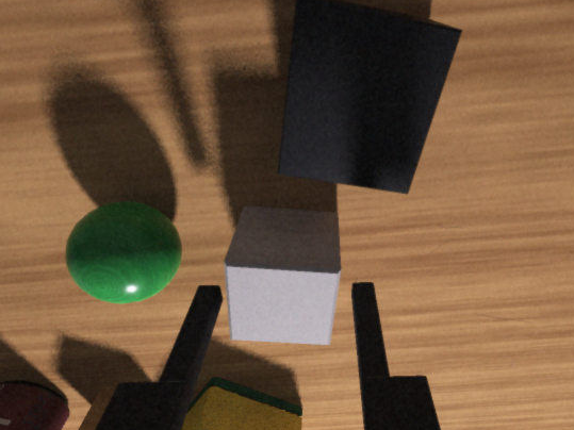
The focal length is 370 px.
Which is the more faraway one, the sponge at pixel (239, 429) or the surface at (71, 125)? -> The sponge at pixel (239, 429)
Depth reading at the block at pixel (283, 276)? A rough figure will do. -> 136 mm
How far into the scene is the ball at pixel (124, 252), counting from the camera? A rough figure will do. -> 144 mm
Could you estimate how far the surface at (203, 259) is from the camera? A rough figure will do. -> 191 mm
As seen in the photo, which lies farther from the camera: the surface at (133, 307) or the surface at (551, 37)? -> The surface at (133, 307)
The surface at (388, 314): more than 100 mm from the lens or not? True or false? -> True
